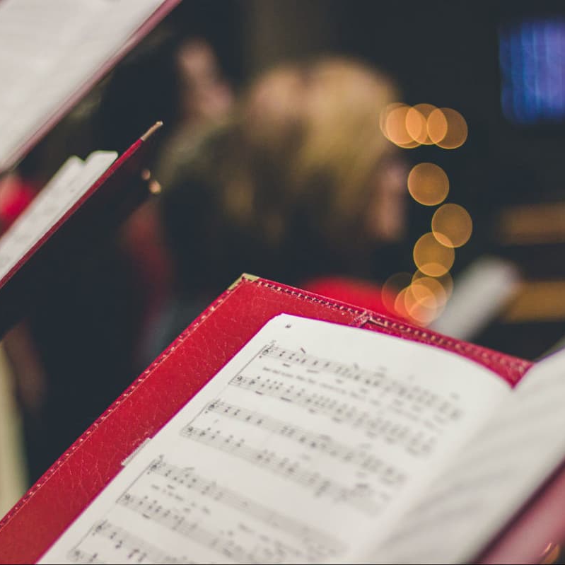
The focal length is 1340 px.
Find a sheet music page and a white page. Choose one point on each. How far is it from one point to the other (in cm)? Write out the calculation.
Sheet music page: at (528, 440), depth ≈ 63.1 cm
White page: at (288, 450), depth ≈ 71.9 cm
Offset in the image plane ≈ 11.5 cm
Depth offset = 71.9 - 63.1 = 8.8 cm
Distance = sqrt(offset in the image plane^2 + depth offset^2) = sqrt(11.5^2 + 8.8^2) = 14.5 cm
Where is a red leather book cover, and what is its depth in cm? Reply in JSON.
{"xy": [39, 267], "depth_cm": 86.7}
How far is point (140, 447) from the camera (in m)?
0.78
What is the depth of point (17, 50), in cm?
97.7
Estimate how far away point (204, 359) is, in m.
0.82
